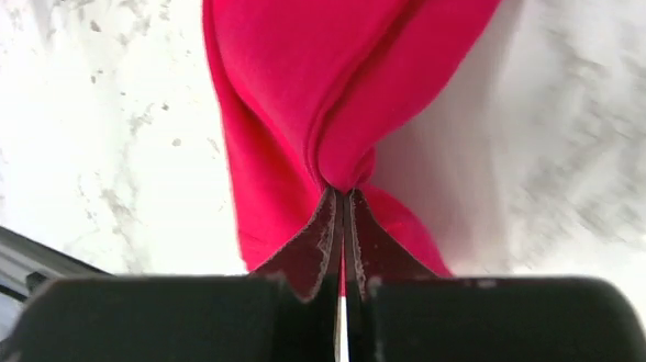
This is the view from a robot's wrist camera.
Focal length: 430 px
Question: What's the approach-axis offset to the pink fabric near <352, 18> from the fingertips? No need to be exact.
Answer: 3 inches

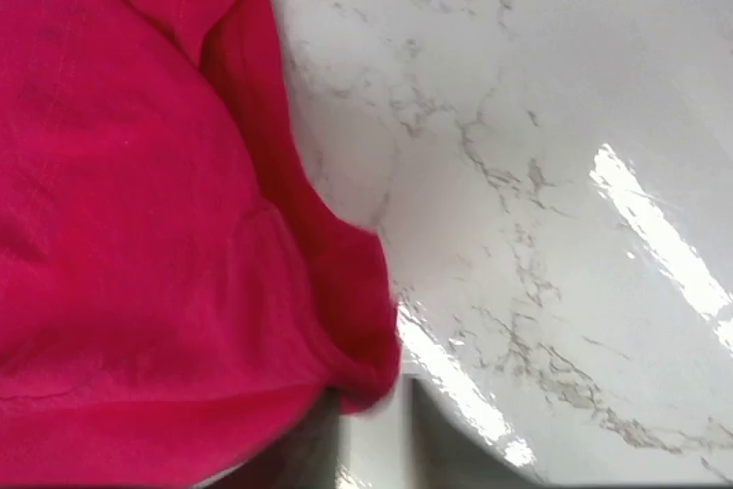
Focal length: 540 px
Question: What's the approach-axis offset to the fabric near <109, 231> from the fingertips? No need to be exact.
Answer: 5 inches

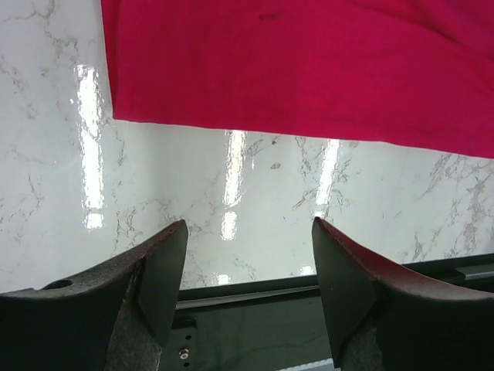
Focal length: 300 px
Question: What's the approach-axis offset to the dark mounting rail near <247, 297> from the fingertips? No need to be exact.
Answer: 2 inches

